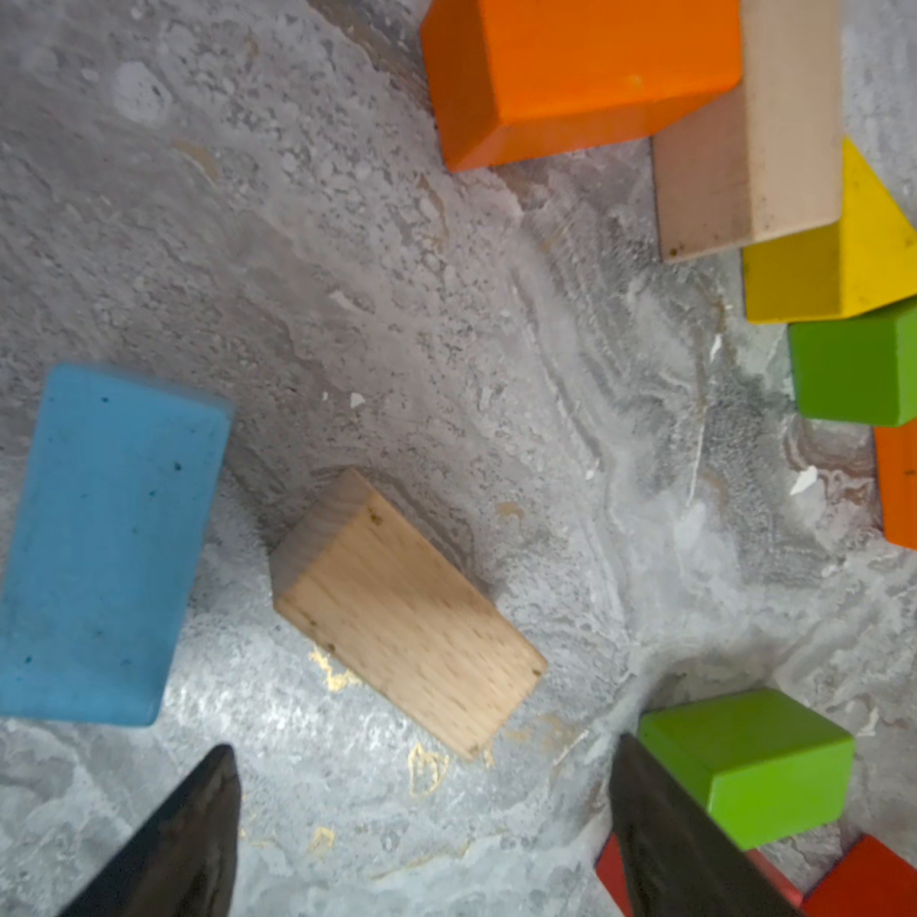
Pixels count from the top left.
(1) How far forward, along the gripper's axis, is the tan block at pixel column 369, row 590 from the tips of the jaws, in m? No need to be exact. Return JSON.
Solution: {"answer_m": 0.02}
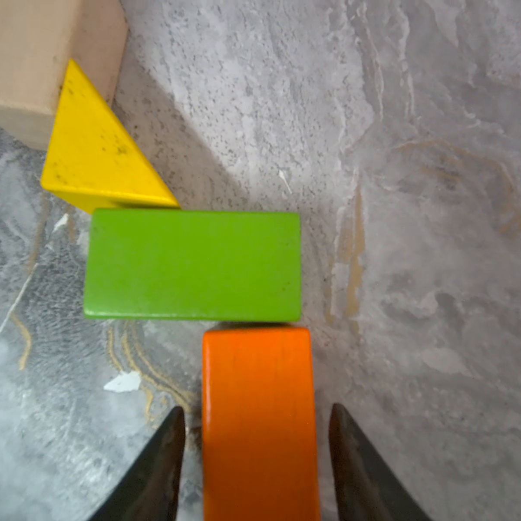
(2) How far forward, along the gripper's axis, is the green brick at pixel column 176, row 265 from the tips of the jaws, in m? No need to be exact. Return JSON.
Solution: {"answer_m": 0.01}
